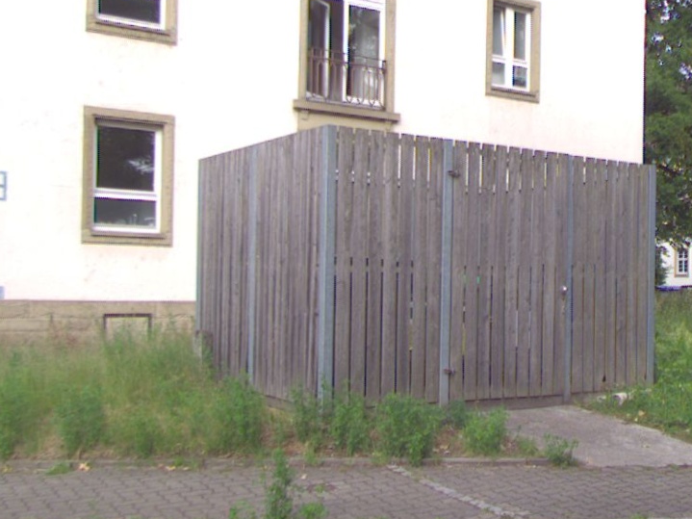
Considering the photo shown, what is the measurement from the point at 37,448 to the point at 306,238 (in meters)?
2.77

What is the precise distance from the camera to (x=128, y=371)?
9.44m

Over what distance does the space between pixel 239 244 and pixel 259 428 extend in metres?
2.71

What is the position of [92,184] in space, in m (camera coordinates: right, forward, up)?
(-4.29, 17.19, 1.23)

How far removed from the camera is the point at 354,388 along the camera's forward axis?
27.9 ft

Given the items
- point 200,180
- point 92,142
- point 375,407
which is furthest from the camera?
point 92,142

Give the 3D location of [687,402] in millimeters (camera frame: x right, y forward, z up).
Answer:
(3264, 8787, -1323)

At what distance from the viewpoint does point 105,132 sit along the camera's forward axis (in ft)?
66.9

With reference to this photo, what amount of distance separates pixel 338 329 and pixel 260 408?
0.95 m

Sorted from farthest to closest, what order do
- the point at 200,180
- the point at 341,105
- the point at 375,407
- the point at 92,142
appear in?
the point at 341,105 → the point at 92,142 → the point at 200,180 → the point at 375,407

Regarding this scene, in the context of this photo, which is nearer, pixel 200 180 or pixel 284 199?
pixel 284 199

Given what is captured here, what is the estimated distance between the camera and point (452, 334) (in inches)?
353

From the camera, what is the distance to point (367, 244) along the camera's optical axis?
861 cm

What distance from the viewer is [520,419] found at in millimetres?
8780

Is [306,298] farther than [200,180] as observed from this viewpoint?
No

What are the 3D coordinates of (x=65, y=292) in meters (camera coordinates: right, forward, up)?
(-4.64, 16.80, -0.53)

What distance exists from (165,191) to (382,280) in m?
9.56

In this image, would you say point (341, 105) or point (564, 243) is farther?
point (341, 105)

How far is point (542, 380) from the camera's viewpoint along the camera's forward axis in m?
9.49

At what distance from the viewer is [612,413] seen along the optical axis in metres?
9.12

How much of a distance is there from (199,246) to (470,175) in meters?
3.54

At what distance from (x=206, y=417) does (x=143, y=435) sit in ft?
1.61

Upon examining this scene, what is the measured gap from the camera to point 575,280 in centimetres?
976
